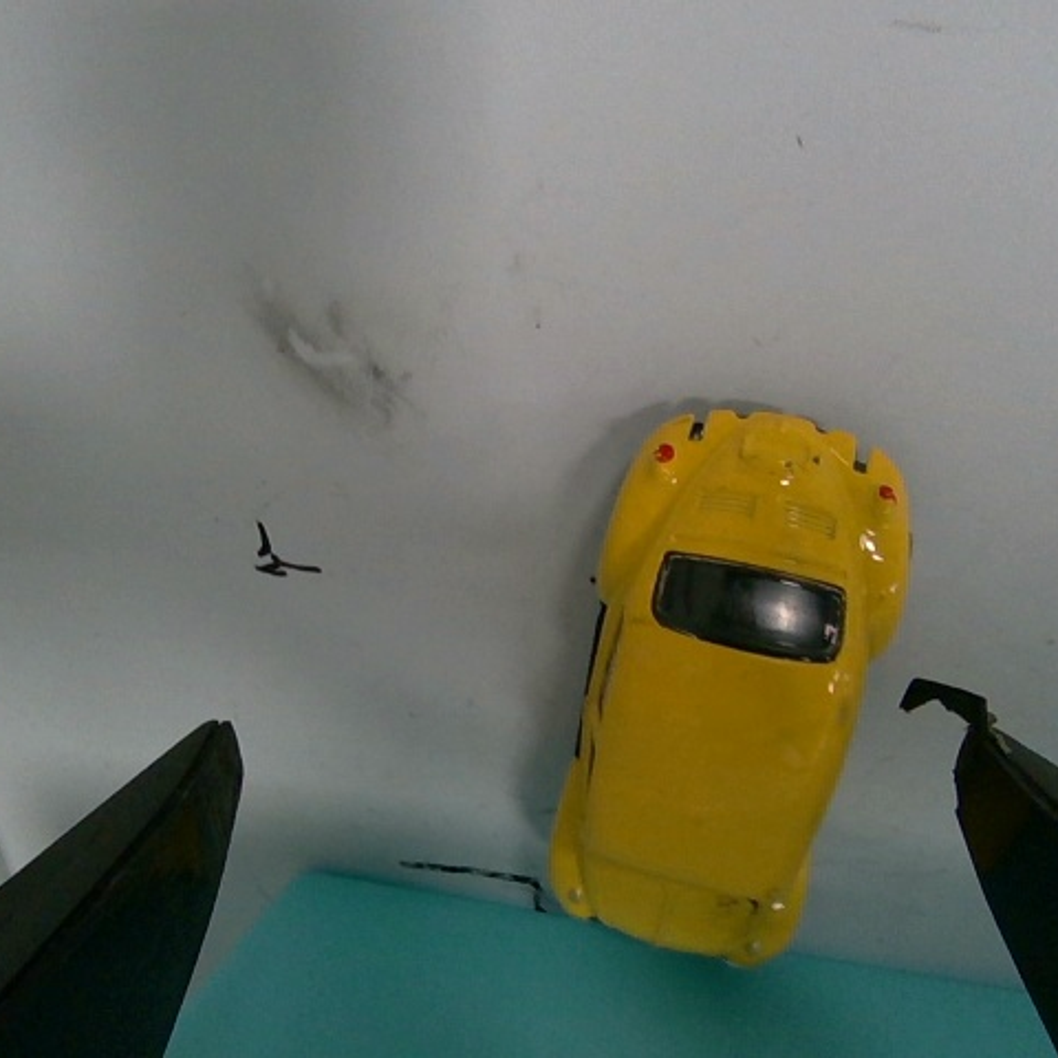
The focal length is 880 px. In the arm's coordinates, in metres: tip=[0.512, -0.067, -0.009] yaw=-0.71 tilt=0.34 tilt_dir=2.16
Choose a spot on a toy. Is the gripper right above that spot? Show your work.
Toy: pixel (757, 549)
Spot straight below the gripper: (628, 603)
Gap right in the image ≈ 0.017 m
Gap up in the image ≈ 0.009 m
Image right, in the arm's axes = (cos(yaw), sin(yaw)) = (cos(-0.71), sin(-0.71)) = (0.758, -0.652)
Image up, in the arm's axes = (-sin(yaw), cos(yaw)) = (0.652, 0.758)
Move = gap right × image right + gap up × image up = 0.017 × (0.758, -0.652) + 0.009 × (0.652, 0.758) = (0.019, -0.004) m
Goal = tip + move = (0.512, -0.067) + (0.019, -0.004) = (0.531, -0.071) m
Length of the move = √(0.019² + (-0.004)²) = 0.019 m
Lined up (within 0.02 m)? 0.019 < 0.02, so yes
